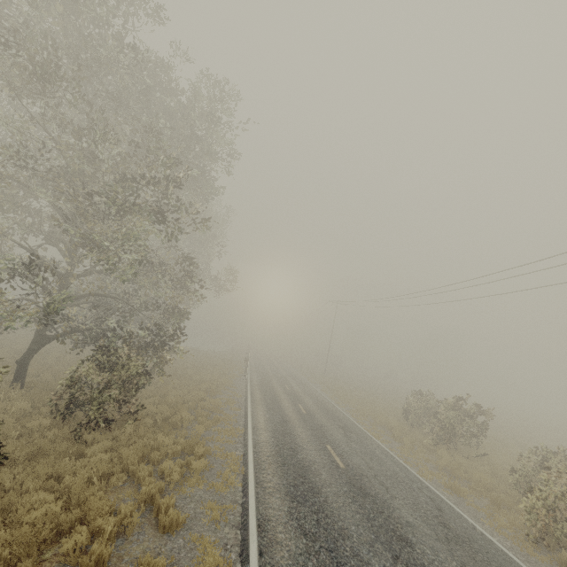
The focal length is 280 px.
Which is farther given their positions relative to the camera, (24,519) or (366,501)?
(366,501)

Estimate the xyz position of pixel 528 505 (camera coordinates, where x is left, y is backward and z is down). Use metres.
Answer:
(-7.74, -8.96, 7.01)

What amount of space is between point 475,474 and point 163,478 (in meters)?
12.9

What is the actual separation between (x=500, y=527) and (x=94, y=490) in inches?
490

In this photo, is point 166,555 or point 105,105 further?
point 105,105

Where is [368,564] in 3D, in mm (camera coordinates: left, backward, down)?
(-1854, -6211, 6162)

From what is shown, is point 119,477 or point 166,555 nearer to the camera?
point 166,555

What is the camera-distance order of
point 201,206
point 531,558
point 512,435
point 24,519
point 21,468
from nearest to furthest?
point 24,519 < point 21,468 < point 531,558 < point 201,206 < point 512,435

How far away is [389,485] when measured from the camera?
1038cm

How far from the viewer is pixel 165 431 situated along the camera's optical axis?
36.2ft

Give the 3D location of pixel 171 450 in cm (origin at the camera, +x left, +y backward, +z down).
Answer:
(383, -970, 571)

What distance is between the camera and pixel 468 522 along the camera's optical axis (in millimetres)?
9078

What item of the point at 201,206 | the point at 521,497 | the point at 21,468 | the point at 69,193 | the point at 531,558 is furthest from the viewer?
the point at 201,206

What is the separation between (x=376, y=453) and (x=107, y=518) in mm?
11737

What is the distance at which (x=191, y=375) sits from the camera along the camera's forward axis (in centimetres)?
2275

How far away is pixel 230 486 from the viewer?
8.66 meters

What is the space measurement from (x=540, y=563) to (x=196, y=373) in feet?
70.2

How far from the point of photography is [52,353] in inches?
794

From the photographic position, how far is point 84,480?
7395 mm

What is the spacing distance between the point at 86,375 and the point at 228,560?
7.86m
